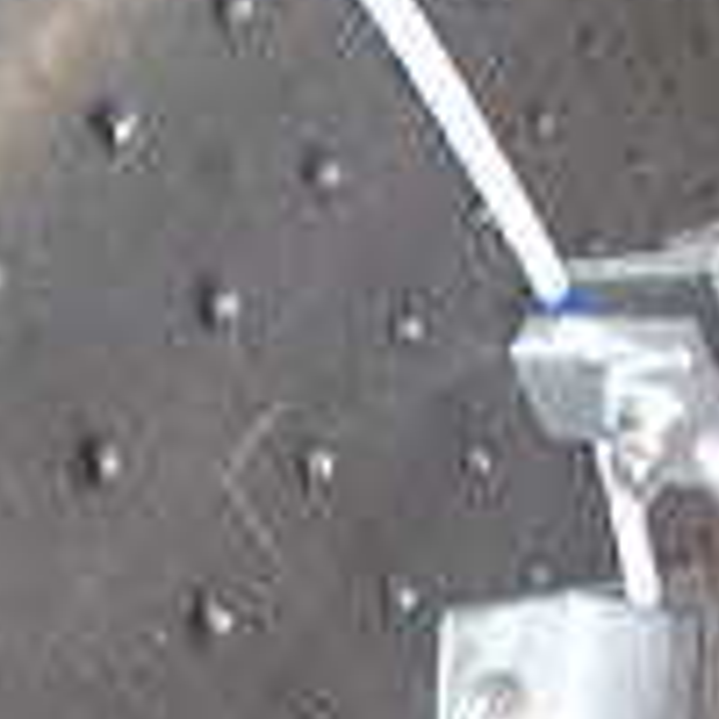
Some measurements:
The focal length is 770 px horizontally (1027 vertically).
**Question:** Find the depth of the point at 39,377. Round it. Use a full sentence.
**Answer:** In this image, the depth of the point at 39,377 is roughly 10 centimeters.

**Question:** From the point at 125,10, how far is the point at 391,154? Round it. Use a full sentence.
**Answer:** Measured point to point, the point at 125,10 and the point at 391,154 are 5 centimeters apart.

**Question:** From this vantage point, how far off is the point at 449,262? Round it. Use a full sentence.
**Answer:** The camera is separated from the point at 449,262 by 14 centimeters.

